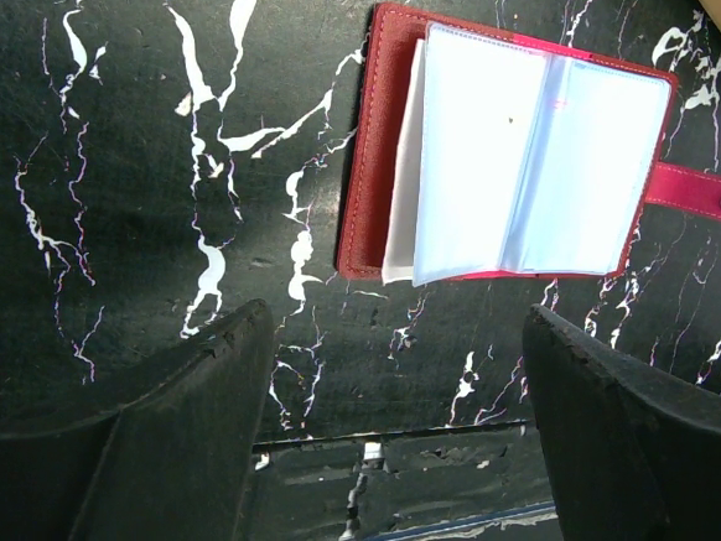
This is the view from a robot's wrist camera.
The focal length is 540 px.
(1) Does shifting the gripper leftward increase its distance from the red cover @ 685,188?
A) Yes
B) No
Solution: A
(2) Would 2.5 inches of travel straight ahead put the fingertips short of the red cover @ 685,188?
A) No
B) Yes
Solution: B
